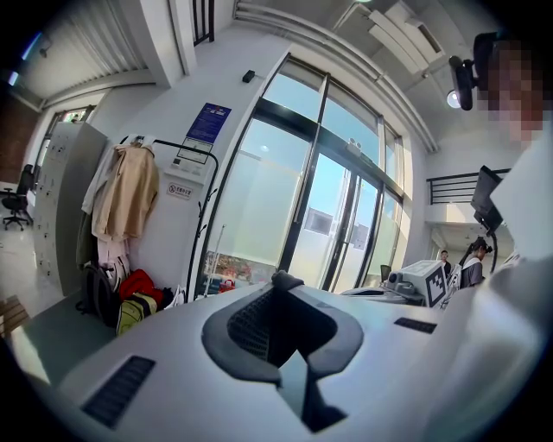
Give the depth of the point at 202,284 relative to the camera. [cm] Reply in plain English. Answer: Seen from the camera, the point at 202,284 lies at a depth of 143.1 cm.
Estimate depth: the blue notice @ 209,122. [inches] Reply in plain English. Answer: Relative to the camera, the blue notice @ 209,122 sits at a depth of 41.0 in.
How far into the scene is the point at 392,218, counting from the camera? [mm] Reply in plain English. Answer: The depth of the point at 392,218 is 2194 mm.
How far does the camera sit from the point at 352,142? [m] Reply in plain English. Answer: The point at 352,142 sits 1.738 m from the camera.
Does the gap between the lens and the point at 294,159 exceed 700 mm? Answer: yes
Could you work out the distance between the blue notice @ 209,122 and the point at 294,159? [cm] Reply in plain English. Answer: The segment joining the blue notice @ 209,122 and the point at 294,159 has a length of 112.4 cm.
